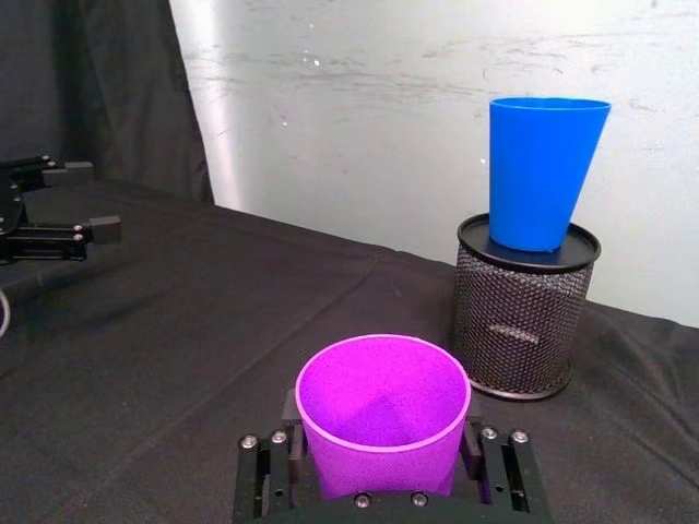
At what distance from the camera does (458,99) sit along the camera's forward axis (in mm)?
667

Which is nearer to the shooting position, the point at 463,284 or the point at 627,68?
the point at 463,284

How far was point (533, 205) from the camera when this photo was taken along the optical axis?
24.1 centimetres

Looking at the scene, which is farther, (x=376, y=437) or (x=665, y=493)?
(x=665, y=493)

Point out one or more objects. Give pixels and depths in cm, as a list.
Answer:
- purple cup (382, 415): 16.1 cm
- holder (524, 311): 24.8 cm

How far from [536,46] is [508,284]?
0.488 meters

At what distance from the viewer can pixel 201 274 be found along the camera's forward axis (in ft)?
1.426

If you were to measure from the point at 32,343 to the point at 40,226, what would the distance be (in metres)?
0.116

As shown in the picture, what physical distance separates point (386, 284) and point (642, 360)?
8.26 inches

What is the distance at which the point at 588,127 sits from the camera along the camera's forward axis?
0.216 meters

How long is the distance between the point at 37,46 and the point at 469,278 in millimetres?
771

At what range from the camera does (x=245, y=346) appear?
1.088 ft

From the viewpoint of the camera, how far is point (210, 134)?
0.968 m

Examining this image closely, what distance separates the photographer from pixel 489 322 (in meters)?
0.264

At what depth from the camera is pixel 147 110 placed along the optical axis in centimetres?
82.1

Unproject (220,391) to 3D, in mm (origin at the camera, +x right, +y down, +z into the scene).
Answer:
(-86, 86, 288)

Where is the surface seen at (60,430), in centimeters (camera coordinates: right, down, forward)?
(-17.4, 10.1, 25.7)

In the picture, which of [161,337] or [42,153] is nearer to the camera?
[161,337]
